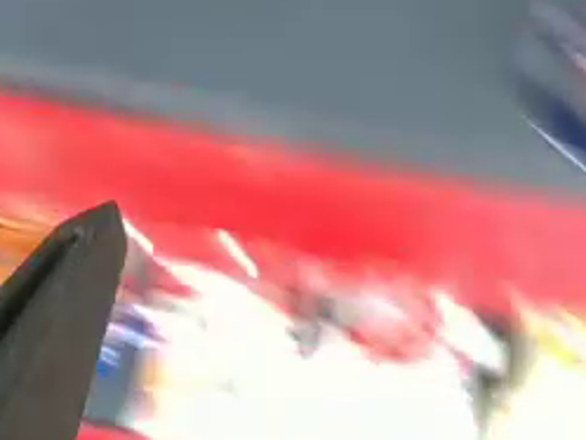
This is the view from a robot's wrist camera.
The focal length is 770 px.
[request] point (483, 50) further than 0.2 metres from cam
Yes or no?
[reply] yes
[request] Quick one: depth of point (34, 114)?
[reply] 24.4 centimetres
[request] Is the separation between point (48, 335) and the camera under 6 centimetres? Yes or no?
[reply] no
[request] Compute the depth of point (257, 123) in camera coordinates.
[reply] 24.1 centimetres
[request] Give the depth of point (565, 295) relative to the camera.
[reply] 26.2 centimetres
